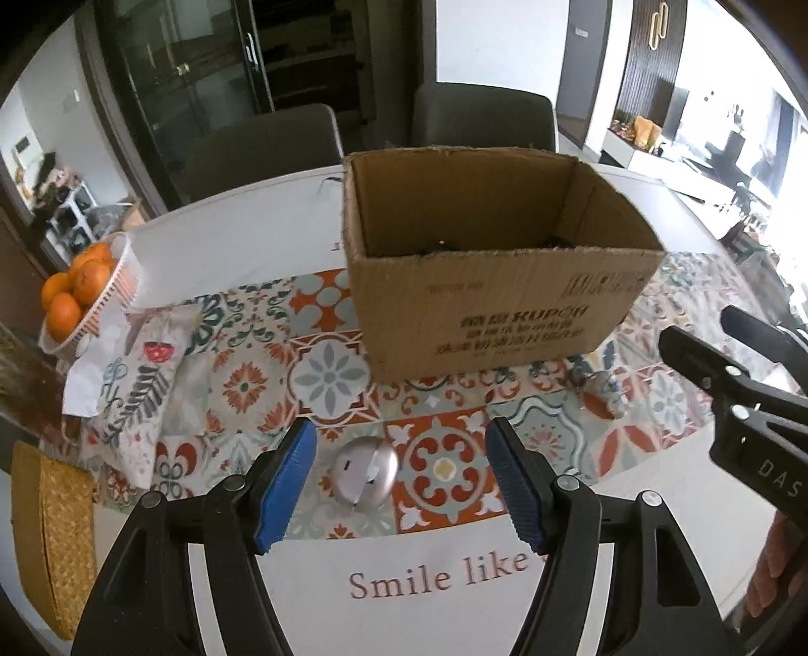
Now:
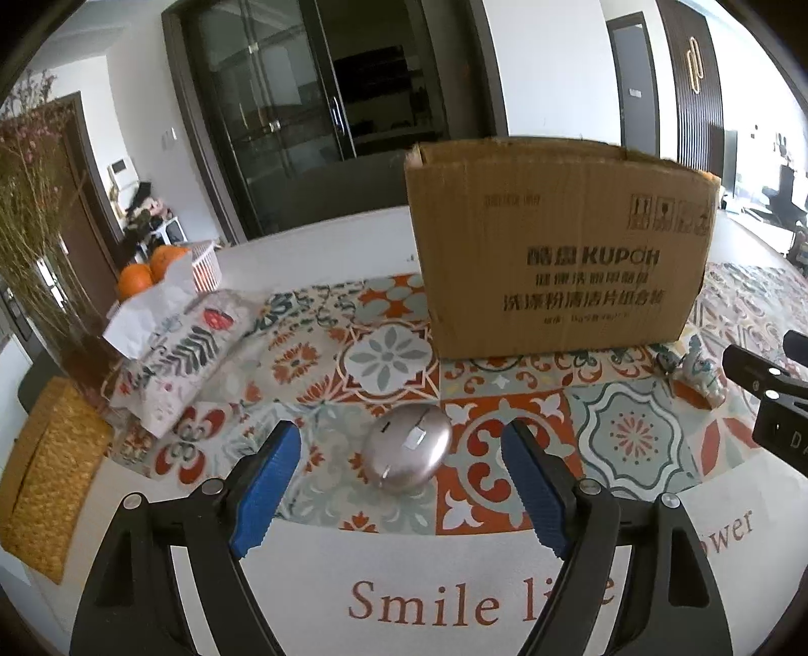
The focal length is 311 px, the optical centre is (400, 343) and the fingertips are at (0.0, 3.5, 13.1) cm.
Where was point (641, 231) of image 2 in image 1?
[574, 296]
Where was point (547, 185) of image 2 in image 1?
[491, 275]
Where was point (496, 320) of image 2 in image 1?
[429, 357]
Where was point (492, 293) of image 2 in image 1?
[427, 345]
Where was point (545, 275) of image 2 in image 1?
[477, 331]
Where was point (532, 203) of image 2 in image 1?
[473, 288]
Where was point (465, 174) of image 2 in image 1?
[411, 273]
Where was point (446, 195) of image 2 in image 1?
[390, 287]
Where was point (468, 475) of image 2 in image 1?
[414, 486]
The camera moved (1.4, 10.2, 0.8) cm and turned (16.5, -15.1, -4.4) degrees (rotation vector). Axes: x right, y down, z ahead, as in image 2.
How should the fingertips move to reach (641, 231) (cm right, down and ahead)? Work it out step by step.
In image 1: (574, 296)
Lens distortion: too large to triangulate
Depth ≈ 14.7 cm
Right of the camera ≈ 15.7 cm
Down from the camera ≈ -7.2 cm
Offset = (right, down, depth) - fingertips = (15.7, -7.2, 14.7) - (0.0, 3.5, 13.1) = (15.7, -10.7, 1.6) cm
Between the fingers? no
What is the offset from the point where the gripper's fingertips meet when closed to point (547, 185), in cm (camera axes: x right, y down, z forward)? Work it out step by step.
In image 1: (491, 275)
Lens distortion: too large to triangulate
Depth ≈ 14.4 cm
Right of the camera ≈ 8.2 cm
Down from the camera ≈ -8.8 cm
Offset = (right, down, depth) - fingertips = (8.2, -8.8, 14.4) - (0.0, 3.5, 13.1) = (8.2, -12.3, 1.3) cm
Between the fingers? no
